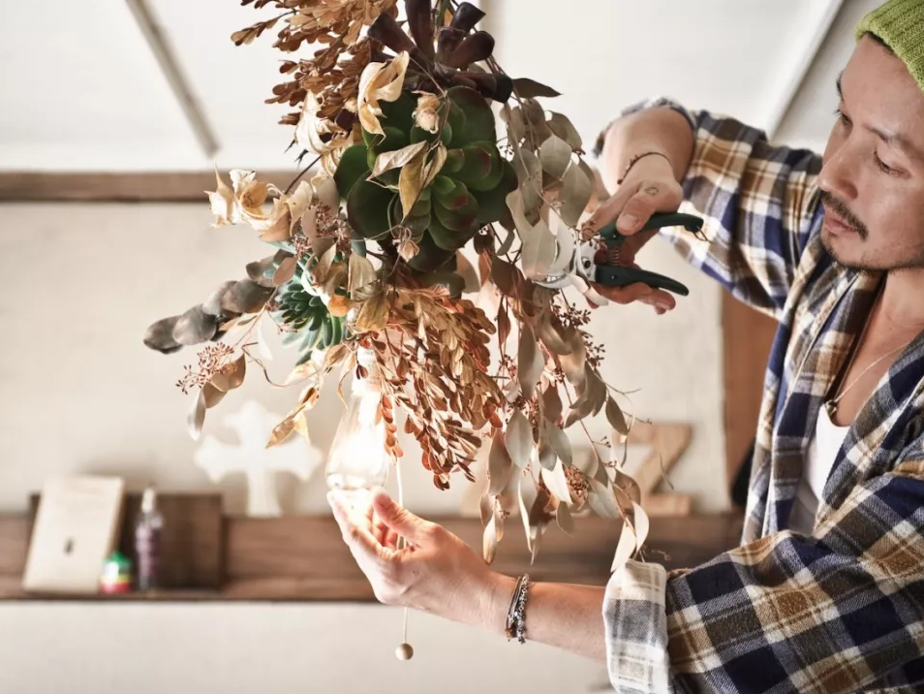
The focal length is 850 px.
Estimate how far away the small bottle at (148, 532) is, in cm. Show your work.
Endpoints: (152, 487), (143, 591)
True size ≈ 27.3 cm
Size in pixels = sqrt((152 - 143)^2 + (591 - 487)^2) = 104 px
Depth = focal length * true size / size in pixels = 850 * 27.3 / 104 = 223.1 cm
